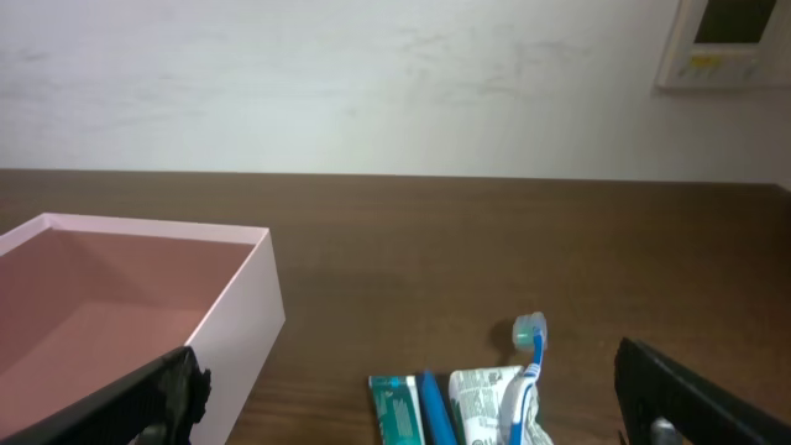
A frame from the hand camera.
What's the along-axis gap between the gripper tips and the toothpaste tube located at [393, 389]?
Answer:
0.131m
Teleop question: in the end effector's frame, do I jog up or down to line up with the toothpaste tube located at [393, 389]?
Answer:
down
